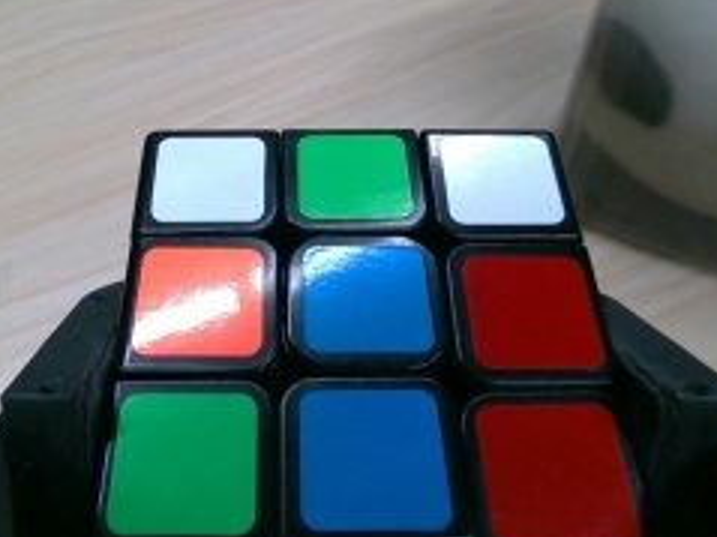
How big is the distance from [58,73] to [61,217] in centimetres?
9.6

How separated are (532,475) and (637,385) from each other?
1.7cm

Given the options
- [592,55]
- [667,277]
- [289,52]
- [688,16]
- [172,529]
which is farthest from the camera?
[289,52]

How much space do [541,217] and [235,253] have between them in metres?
0.04

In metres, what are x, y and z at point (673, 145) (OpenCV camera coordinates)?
(0.101, -0.040, 0.225)

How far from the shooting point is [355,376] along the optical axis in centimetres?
7.8

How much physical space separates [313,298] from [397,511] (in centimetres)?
2.8

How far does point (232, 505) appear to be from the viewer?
66 mm

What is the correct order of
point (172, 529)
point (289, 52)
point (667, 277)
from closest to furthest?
point (172, 529) < point (667, 277) < point (289, 52)

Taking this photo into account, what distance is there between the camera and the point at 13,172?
272 mm

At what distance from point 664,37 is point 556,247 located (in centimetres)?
14.1

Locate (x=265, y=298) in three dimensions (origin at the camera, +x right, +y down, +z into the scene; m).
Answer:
(-0.012, 0.004, 0.081)

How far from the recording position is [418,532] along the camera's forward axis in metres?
0.07

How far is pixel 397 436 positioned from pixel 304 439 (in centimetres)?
1.0

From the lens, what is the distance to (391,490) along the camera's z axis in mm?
69

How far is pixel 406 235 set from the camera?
9.0 centimetres

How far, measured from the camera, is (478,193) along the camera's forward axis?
93mm

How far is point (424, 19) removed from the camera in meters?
0.35

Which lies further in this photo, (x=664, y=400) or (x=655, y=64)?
(x=655, y=64)

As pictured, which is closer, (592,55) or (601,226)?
(592,55)

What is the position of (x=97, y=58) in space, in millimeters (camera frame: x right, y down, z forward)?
(-132, -106, 319)

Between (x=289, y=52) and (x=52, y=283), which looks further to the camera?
(x=289, y=52)

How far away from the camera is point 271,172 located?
3.63 inches
